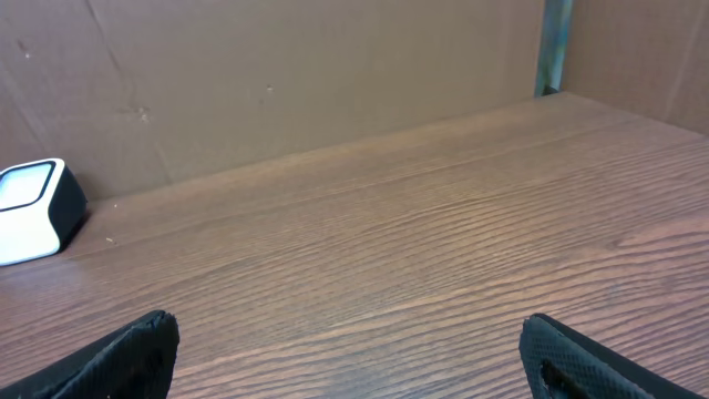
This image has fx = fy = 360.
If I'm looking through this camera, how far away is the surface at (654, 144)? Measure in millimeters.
466 mm
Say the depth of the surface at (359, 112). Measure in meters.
0.608 m
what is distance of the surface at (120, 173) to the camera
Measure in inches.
22.5 in
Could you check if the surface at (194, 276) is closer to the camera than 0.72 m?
yes
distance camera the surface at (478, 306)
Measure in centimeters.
29.2 cm
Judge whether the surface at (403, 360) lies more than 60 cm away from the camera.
no
